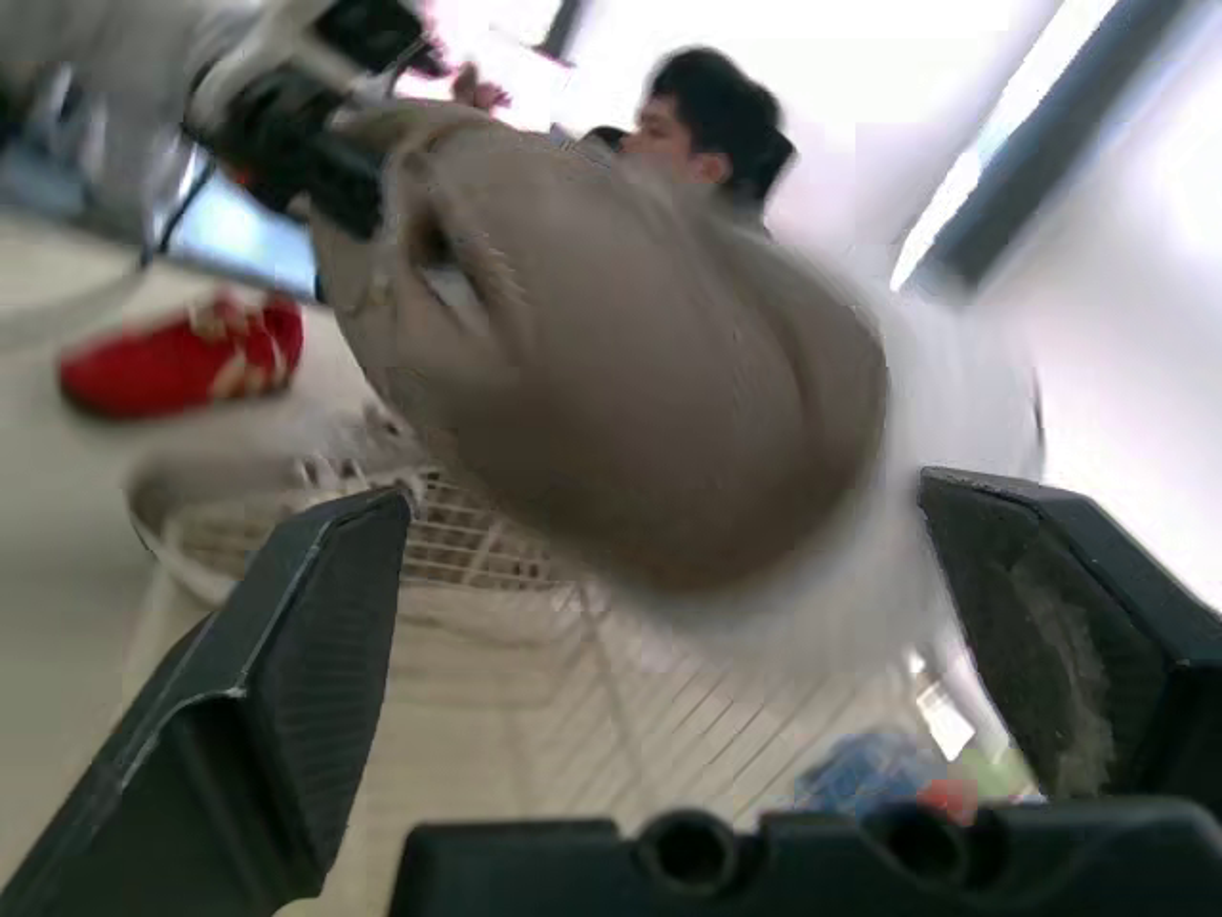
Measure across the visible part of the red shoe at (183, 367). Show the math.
True size ≈ 6.1 cm
Edge pixels: (174, 320), (192, 408)
Size in the image = √((192 - 174)² + (408 - 320)²) = 90 px
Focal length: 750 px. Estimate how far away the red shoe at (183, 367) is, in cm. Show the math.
Depth = focal length × true size / size in the image = 750 × 6.1 / 90 = 50.8 cm
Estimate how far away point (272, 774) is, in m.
0.064
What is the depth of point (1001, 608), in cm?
8.5
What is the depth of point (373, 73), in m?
0.317
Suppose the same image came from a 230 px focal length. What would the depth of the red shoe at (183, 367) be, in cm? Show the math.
Depth = focal length × true size / size in the image = 230 × 6.1 / 90 = 15.6 cm
